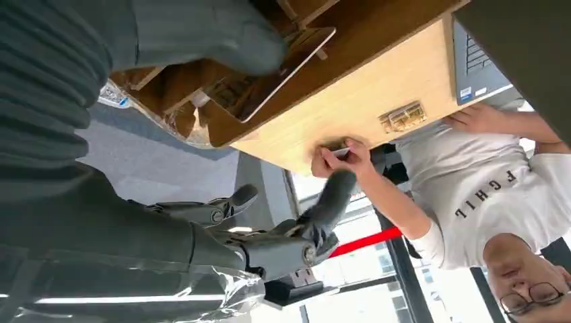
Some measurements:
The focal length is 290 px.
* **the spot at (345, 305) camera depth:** 3551 millimetres
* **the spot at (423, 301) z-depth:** 2931 millimetres
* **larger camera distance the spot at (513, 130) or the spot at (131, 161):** the spot at (131, 161)
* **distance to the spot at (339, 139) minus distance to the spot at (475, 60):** 162 millimetres
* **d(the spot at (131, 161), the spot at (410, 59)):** 1961 millimetres
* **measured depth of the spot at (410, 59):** 378 millimetres
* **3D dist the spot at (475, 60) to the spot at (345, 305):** 3702 millimetres
